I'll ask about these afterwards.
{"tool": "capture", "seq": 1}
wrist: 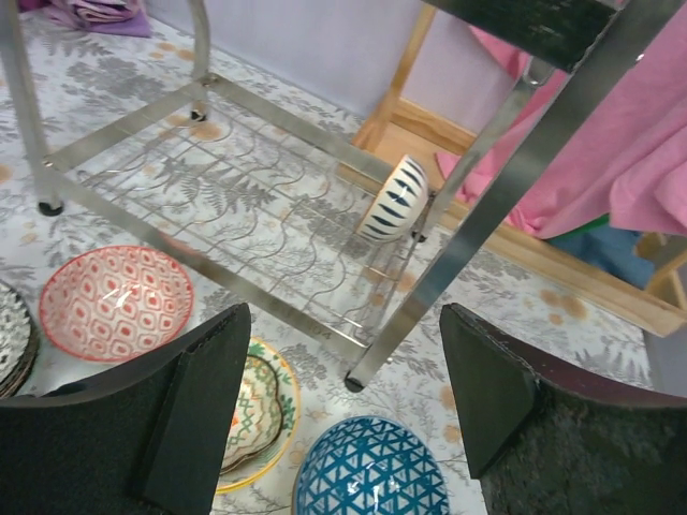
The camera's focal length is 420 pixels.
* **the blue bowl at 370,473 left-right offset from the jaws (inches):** 0.7 right
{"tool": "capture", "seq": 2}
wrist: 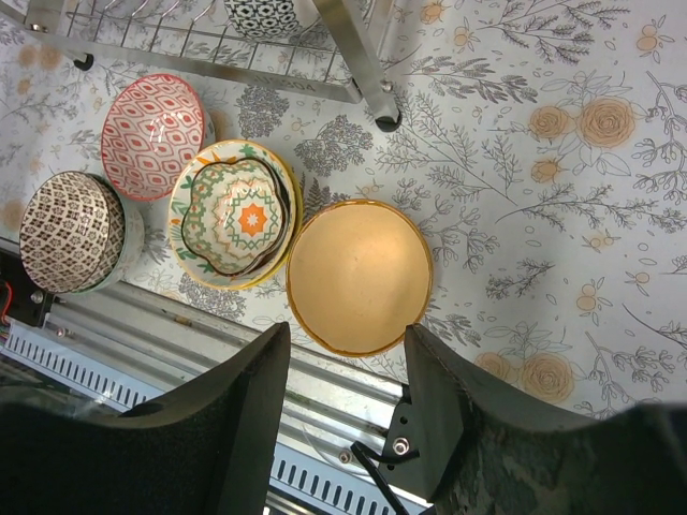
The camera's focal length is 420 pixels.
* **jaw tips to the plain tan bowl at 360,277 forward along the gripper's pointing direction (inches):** 5.5
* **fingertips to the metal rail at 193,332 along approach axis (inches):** 5.2
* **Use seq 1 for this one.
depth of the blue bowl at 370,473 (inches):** 12.7
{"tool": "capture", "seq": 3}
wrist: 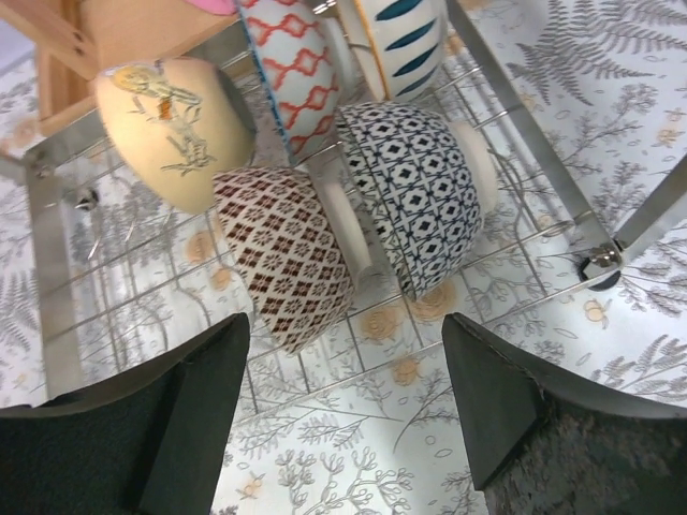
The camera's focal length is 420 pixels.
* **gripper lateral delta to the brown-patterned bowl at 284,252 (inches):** 1.1 left
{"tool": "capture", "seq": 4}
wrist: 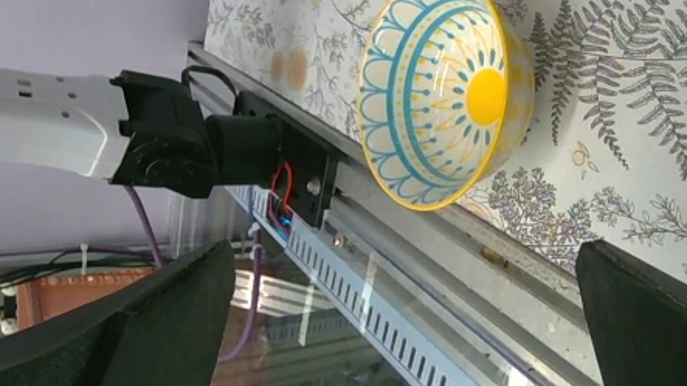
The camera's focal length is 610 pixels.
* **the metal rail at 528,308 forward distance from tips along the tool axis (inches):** 2.9
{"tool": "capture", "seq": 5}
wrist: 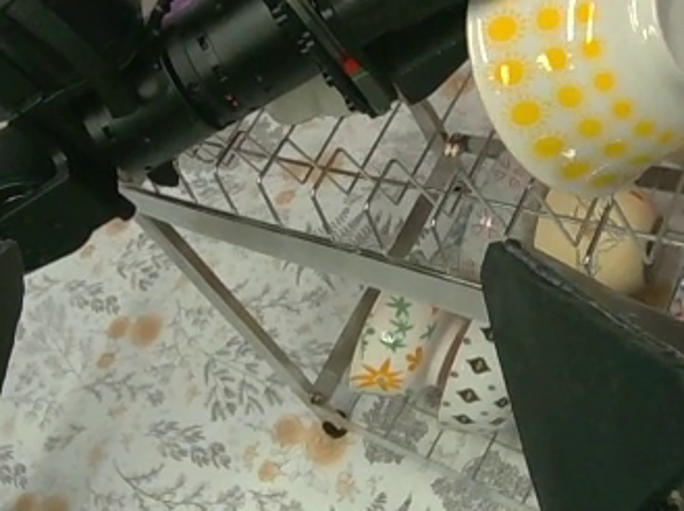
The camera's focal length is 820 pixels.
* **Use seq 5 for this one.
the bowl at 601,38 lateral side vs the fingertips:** right
